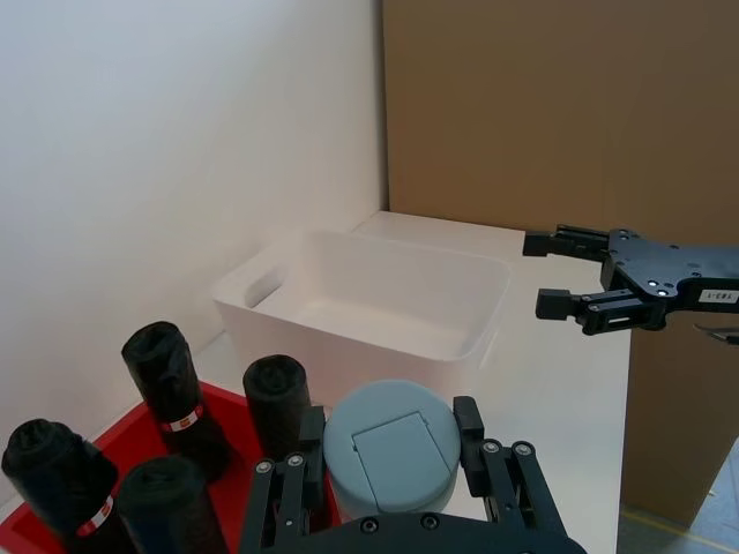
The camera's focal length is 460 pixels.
Q1. Find which of pixel (x=519, y=189) and pixel (x=184, y=60) lies farther from the camera. Tell me briefly.
A1. Of pixel (x=519, y=189) and pixel (x=184, y=60), the more distant from the viewpoint is pixel (x=519, y=189).

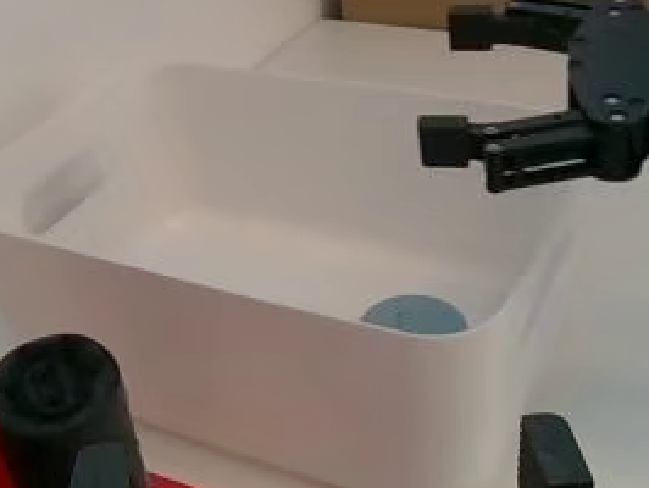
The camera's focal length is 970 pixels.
Q2. Find which of pixel (x=313, y=32) and pixel (x=40, y=142) lies farther from the camera. Tell me briefly.
A2. Of pixel (x=313, y=32) and pixel (x=40, y=142), the more distant from the viewpoint is pixel (x=313, y=32).

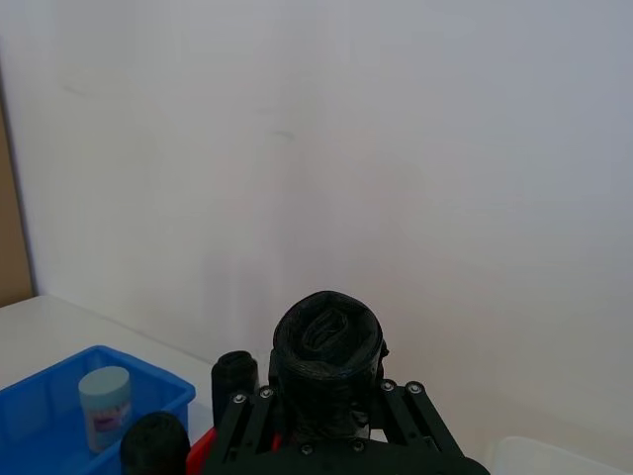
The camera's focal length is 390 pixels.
Q3. Find which of pixel (x=18, y=115) and pixel (x=367, y=112) lies farther from the camera. Tell me briefly.
A3. Of pixel (x=18, y=115) and pixel (x=367, y=112), the more distant from the viewpoint is pixel (x=18, y=115).

